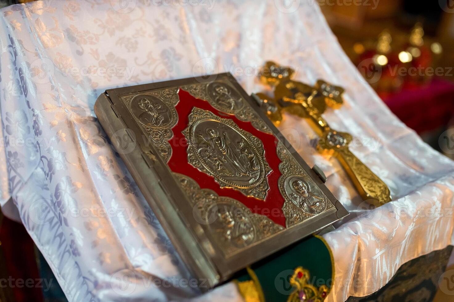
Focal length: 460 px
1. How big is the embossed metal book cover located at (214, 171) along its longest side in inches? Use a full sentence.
The estimate for the length of the embossed metal book cover located at (214, 171) is 12.2 in.
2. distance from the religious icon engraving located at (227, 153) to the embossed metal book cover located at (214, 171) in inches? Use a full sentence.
The estimated distance from the embossed metal book cover located at (214, 171) to the religious icon engraving located at (227, 153) is 1.7 in.
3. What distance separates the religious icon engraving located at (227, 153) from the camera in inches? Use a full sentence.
Relative to the camera, the religious icon engraving located at (227, 153) sits at a depth of 24.2 in.
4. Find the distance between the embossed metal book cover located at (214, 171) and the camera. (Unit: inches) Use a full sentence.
Looking through the camera, the embossed metal book cover located at (214, 171) is about 22.9 in away.
